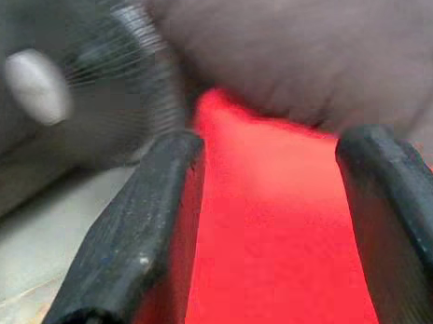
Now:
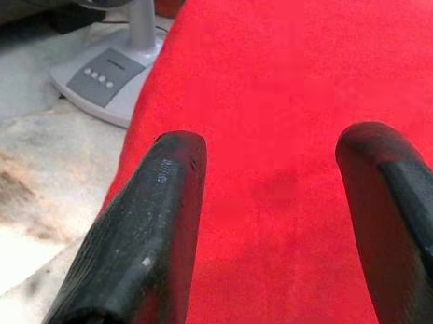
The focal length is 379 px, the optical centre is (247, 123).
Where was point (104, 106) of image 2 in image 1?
hidden
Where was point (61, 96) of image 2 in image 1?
hidden
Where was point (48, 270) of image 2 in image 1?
out of view
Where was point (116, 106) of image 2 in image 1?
hidden
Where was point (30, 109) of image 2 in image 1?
hidden
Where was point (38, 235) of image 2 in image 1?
out of view
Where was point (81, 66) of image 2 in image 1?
hidden
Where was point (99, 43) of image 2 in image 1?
hidden
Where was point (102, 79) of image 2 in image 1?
hidden
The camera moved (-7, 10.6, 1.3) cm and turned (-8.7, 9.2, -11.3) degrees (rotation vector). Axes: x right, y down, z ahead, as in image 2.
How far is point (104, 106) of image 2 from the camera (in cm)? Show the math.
Same point in image 1: hidden, so can't triangulate
Depth by eye ≈ 70.5 cm
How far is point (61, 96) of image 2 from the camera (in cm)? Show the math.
Same point in image 1: hidden, so can't triangulate
Depth by eye ≈ 76.0 cm
